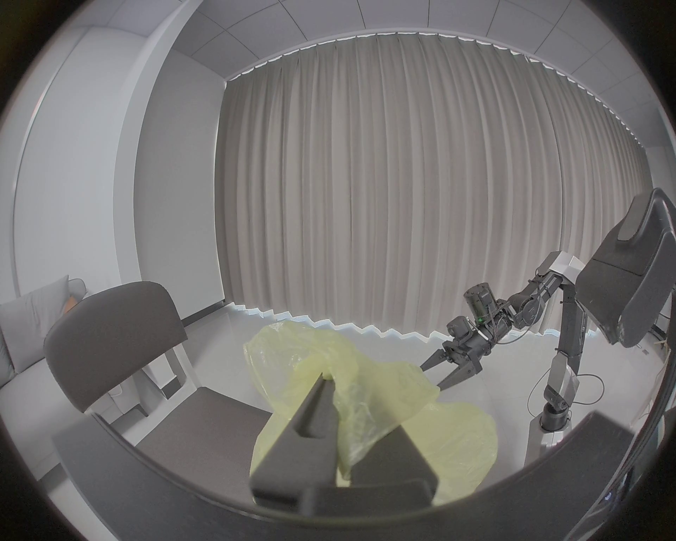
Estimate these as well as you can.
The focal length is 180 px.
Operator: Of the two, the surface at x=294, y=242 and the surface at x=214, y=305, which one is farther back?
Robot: The surface at x=214, y=305
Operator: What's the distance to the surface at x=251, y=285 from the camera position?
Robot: 1.88m
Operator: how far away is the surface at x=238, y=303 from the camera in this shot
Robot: 2.02m
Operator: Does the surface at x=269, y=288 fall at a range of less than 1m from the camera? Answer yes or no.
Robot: No
